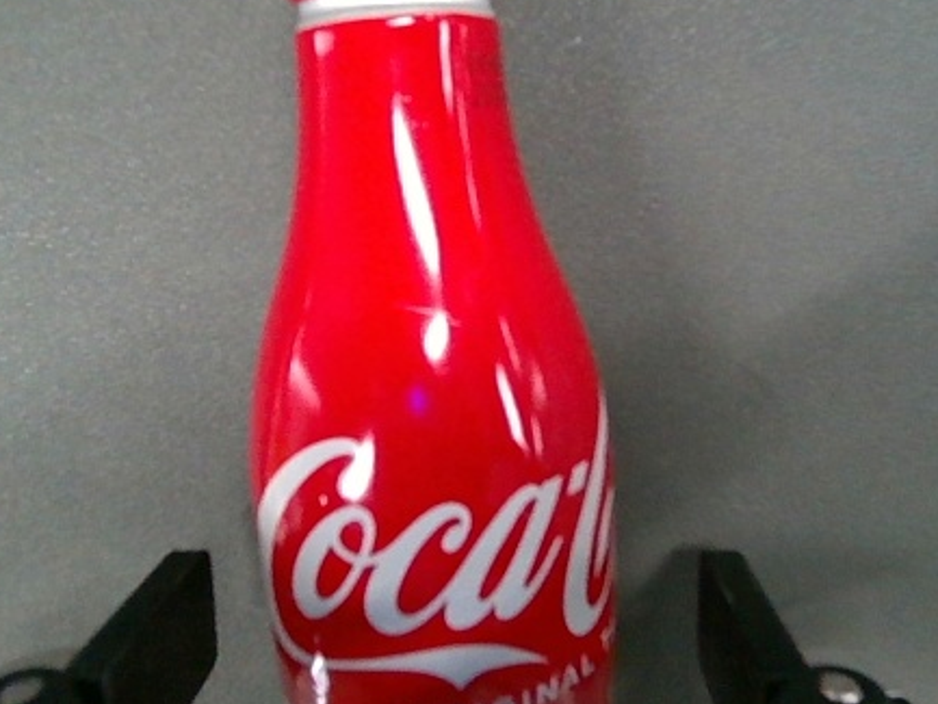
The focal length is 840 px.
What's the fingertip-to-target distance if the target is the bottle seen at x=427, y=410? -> 6.8cm
